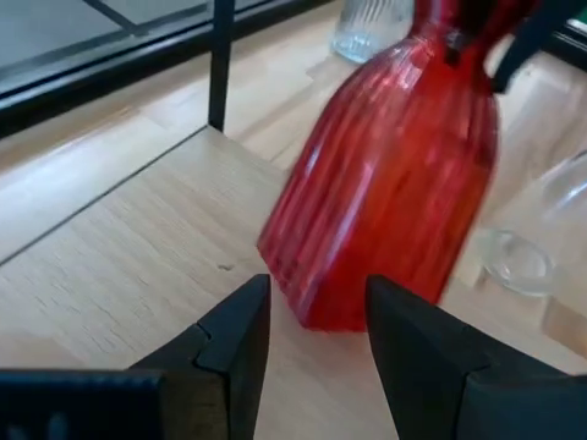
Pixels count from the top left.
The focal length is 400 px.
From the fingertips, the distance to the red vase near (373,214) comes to 2.7 cm.
